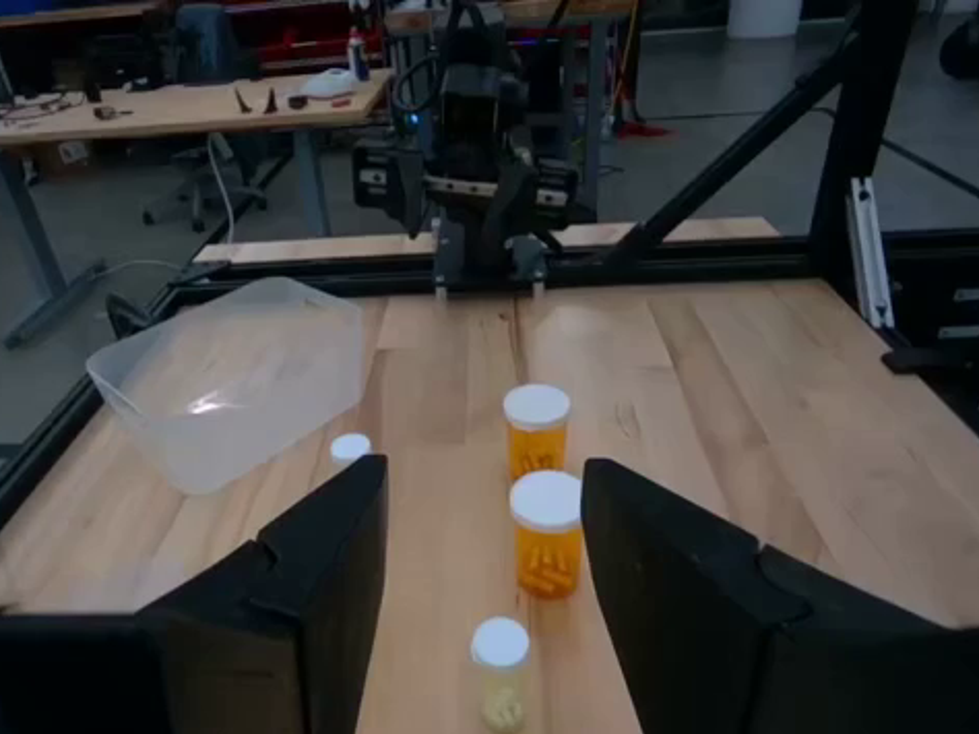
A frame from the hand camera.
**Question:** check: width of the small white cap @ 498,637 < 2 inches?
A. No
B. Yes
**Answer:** B. Yes

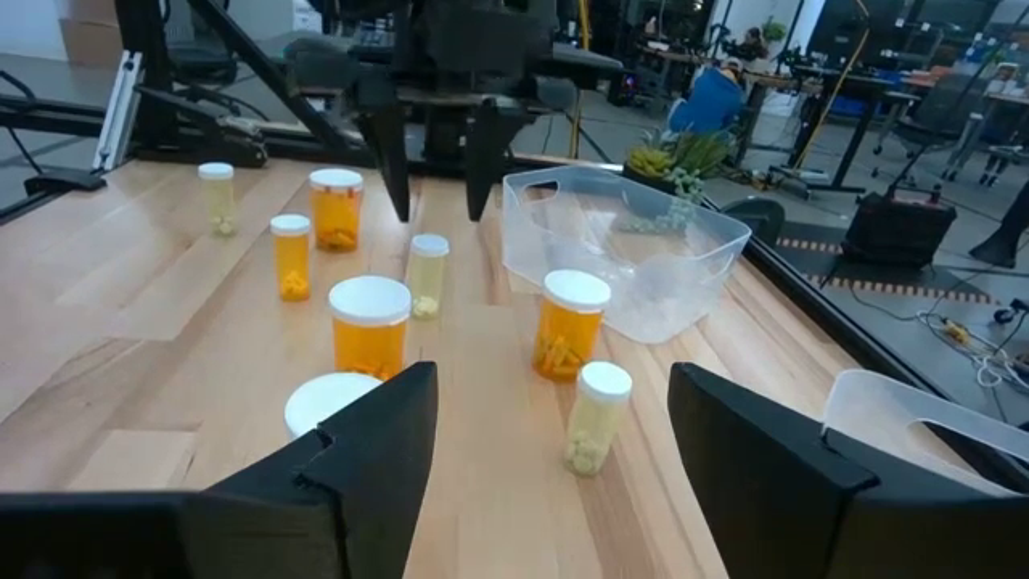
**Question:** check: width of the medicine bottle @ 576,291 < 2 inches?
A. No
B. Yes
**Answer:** B. Yes

